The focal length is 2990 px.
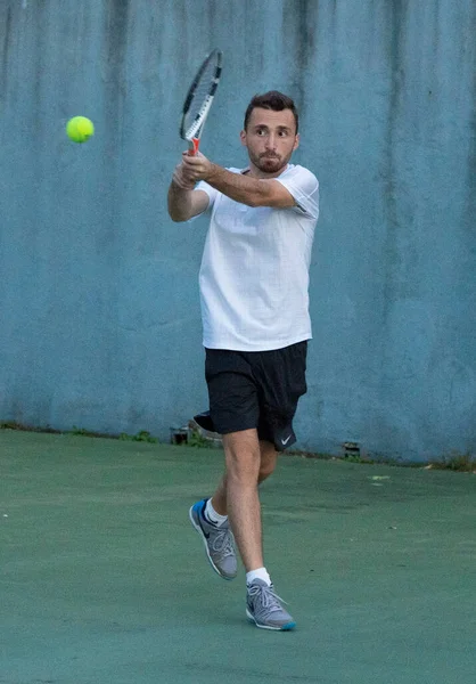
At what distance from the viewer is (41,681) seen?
797cm

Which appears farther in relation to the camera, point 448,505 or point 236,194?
point 448,505

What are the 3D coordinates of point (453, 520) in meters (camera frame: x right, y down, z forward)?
(1.01, 0.83, 14.00)

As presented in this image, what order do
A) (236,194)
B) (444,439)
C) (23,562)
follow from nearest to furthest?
(236,194) → (23,562) → (444,439)

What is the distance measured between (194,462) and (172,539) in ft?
17.2

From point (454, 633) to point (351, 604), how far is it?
0.87 metres

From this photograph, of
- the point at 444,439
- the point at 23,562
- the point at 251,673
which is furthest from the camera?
the point at 444,439

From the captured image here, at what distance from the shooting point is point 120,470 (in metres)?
17.1

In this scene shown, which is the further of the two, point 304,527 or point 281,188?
point 304,527

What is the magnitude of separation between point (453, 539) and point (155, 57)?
7359 mm

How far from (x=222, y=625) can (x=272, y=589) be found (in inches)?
7.9

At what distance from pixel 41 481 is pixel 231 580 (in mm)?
5091

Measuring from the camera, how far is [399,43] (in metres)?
17.8

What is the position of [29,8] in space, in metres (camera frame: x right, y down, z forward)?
(-1.45, -2.30, 20.70)

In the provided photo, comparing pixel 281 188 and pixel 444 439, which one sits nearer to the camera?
pixel 281 188

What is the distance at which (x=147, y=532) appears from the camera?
13.0m

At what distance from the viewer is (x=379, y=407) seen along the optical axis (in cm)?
1792

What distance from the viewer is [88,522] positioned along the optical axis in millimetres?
13422

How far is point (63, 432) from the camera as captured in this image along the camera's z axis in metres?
20.5

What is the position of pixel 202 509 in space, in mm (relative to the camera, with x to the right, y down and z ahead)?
(-130, 606, 10859)

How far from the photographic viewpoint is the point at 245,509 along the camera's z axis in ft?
32.2

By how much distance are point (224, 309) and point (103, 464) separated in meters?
7.40

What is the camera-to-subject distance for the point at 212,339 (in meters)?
10.2
